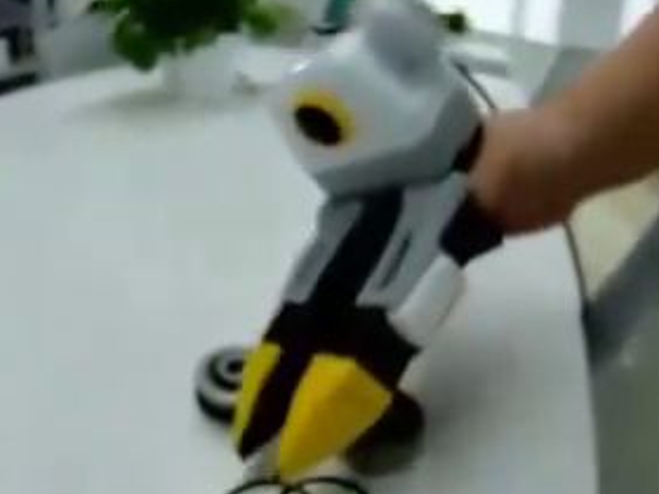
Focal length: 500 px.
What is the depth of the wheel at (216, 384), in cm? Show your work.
True size ≈ 3.5 cm
Endpoints: (208, 417), (226, 346)
Size in the image = √((226 − 208)² + (417 − 346)²) = 73 px
Depth = focal length × true size / size in the image = 500 × 3.5 / 73 = 24.0 cm
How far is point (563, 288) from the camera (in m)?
0.341
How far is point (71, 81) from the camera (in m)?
1.168
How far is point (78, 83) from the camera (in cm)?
114.4
